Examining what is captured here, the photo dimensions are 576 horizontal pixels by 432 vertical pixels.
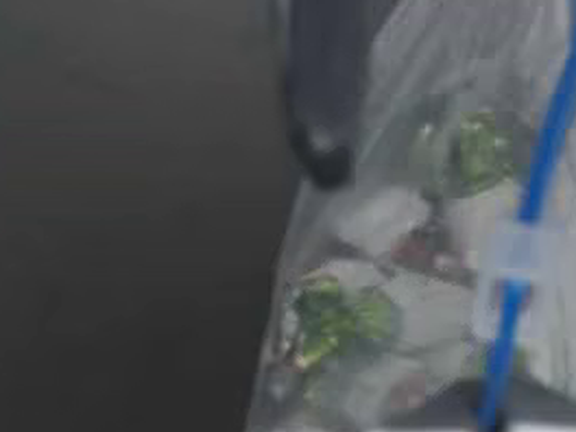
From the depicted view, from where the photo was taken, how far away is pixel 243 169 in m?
0.370

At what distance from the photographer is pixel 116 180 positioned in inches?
14.41

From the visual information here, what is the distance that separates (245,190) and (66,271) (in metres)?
0.050

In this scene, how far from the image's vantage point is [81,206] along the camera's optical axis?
360 millimetres

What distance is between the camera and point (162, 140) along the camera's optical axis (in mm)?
376

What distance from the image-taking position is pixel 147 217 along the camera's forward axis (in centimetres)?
35.7

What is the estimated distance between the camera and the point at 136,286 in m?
0.342

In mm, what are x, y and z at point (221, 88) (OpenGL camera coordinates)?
(-18, 35, -390)

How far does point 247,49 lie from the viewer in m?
0.401

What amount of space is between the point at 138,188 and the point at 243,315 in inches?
1.93

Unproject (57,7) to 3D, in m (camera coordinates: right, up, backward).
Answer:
(-0.064, 0.059, -0.412)

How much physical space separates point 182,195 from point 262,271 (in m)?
0.033

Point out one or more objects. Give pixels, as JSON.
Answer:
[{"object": "slider", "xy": [507, 262]}]

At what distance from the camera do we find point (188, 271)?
0.346 meters

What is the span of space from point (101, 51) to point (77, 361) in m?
0.106
